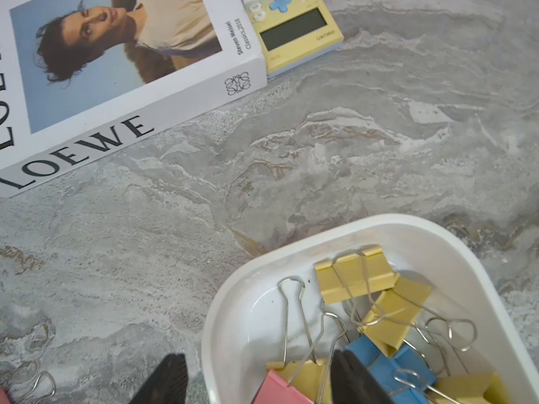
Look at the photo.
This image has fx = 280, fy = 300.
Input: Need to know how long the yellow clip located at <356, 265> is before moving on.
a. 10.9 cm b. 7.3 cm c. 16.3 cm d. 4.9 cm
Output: d.
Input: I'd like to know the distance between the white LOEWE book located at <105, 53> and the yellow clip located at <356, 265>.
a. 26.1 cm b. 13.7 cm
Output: a.
